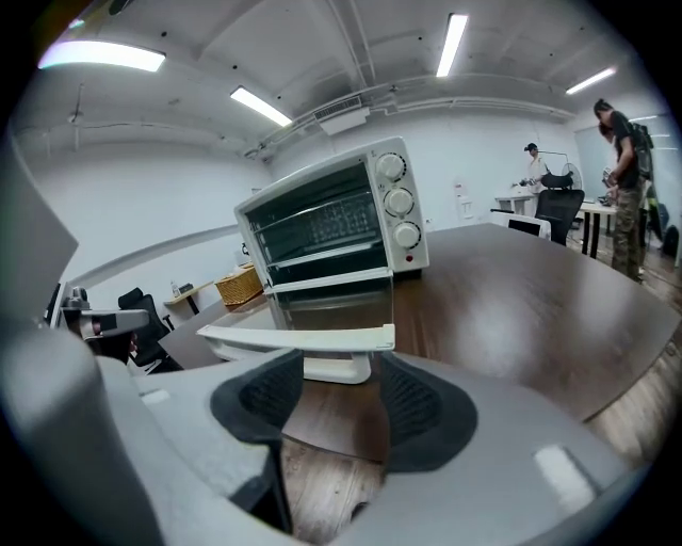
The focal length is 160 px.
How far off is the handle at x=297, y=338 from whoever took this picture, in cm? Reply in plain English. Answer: From where the picture was taken, the handle at x=297, y=338 is about 16 cm away.
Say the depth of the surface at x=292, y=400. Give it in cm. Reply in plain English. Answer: The surface at x=292, y=400 has a depth from the camera of 8 cm.
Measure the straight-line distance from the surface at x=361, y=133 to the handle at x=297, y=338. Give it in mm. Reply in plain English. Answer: The handle at x=297, y=338 lies at a distance from the surface at x=361, y=133 of about 4169 mm.
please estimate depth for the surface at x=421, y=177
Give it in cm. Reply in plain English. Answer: Along the camera's viewing axis, the surface at x=421, y=177 is 290 cm out.
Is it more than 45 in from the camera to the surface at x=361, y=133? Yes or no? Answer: Yes.
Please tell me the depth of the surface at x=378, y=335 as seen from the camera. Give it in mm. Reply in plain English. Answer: From the lens, the surface at x=378, y=335 is about 132 mm away.
